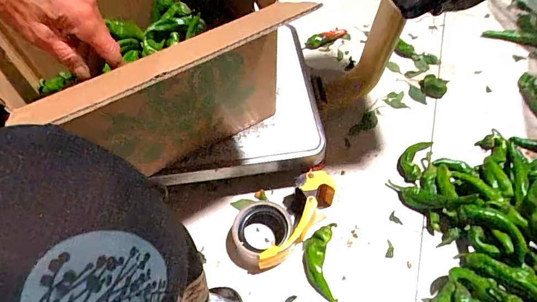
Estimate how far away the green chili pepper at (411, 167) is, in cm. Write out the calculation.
Opposite edges: (421, 142), (406, 182)
Actual span ~ 7.3 cm
Apparent span = sqrt((421 - 406)**2 + (182 - 142)**2) = 43 px
Focal length ~ 370 px
Distance from the camera = focal length * actual span / apparent span = 370 * 7.3 / 43 = 62.8 cm
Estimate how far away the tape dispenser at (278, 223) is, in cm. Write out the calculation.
Opposite edges: (323, 170), (242, 267)
Actual span ~ 18.7 cm
Apparent span = sqrt((323 - 242)**2 + (267 - 170)**2) = 126 px
Distance from the camera = focal length * actual span / apparent span = 370 * 18.7 / 126 = 54.9 cm
